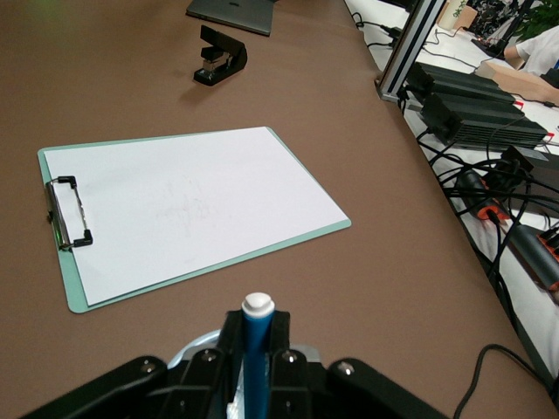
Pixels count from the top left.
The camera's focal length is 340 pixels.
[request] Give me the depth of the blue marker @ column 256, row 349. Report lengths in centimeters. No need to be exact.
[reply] 15cm
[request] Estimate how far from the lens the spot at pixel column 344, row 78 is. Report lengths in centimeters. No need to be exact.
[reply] 78cm
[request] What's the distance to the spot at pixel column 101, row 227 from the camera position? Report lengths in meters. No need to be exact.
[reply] 0.33m
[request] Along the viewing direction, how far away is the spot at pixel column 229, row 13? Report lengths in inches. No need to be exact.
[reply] 35in
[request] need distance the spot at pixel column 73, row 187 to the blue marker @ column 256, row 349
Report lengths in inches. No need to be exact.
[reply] 12in
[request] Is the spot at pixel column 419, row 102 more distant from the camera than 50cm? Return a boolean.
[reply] true
